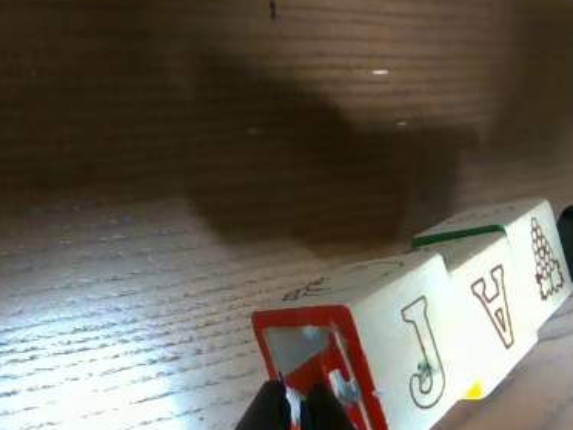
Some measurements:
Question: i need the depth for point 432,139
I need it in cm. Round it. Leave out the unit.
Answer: 16

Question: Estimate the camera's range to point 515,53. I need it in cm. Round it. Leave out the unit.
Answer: 17

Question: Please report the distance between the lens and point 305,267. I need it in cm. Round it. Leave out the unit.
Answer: 15

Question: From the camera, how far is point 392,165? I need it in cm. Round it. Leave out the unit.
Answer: 16

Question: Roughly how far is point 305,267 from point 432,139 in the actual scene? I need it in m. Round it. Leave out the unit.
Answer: 0.06

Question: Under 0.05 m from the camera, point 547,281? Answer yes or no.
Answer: no

